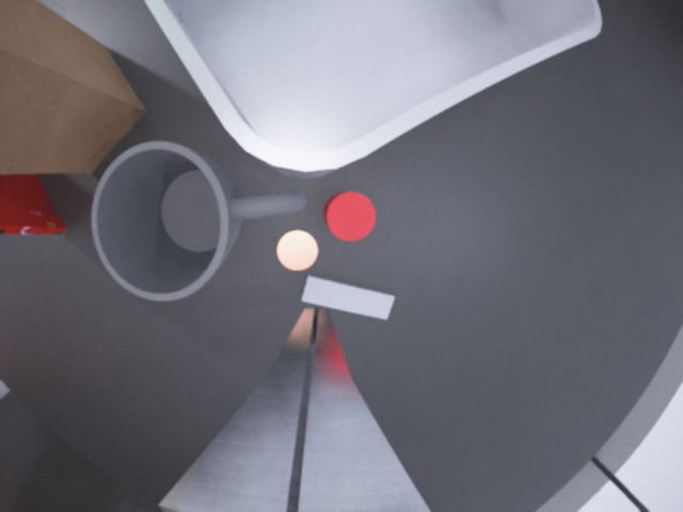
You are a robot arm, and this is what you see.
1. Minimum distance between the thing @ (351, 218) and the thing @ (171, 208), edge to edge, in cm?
1.6
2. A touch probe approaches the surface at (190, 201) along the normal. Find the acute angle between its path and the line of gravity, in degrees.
0
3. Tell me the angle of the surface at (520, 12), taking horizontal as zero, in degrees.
90
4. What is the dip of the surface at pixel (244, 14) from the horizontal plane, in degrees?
0
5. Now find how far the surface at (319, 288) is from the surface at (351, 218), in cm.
5.4
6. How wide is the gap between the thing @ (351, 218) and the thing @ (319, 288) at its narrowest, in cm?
3.1
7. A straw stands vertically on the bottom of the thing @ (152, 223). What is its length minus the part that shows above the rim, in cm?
6.4
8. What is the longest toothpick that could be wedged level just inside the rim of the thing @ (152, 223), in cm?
6.4
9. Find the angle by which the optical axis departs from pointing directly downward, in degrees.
15
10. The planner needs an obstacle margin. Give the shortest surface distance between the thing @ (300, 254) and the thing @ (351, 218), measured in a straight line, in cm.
1.2
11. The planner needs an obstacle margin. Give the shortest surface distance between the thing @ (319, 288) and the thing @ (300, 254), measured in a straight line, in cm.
0.5
